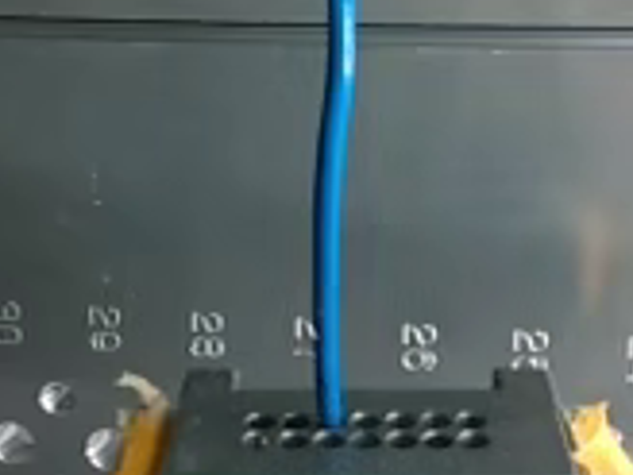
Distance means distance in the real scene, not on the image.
**Question:** distance from pixel (264, 276) to pixel (148, 75)?
**Answer:** The estimated distance from pixel (148, 75) to pixel (264, 276) is 0.041 metres.

**Question:** distance from pixel (206, 164) to pixel (241, 129)?
**Answer:** The estimated distance from pixel (241, 129) to pixel (206, 164) is 0.009 metres.

**Question:** distance from pixel (295, 28) to pixel (206, 9)?
**Answer:** The estimated distance from pixel (206, 9) to pixel (295, 28) is 0.016 metres.

**Question:** Less than 0.1 metres between the lens and pixel (588, 59)? (Y/N)
**Answer:** N

**Question:** Guess how far pixel (264, 276) is from the lens.
**Answer:** The camera is separated from pixel (264, 276) by 0.212 metres.

